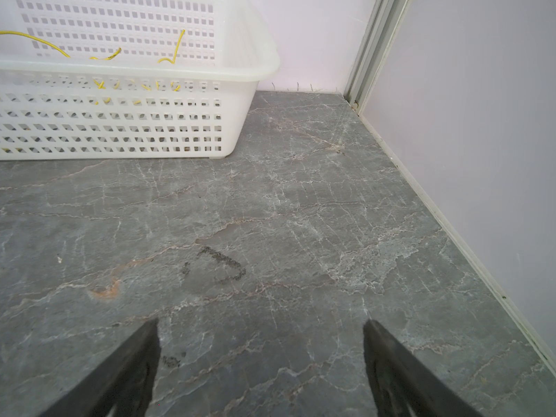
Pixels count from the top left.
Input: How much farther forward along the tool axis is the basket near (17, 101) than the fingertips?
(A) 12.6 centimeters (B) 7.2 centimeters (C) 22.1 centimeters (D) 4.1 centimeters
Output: A
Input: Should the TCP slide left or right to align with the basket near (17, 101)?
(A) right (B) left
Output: B
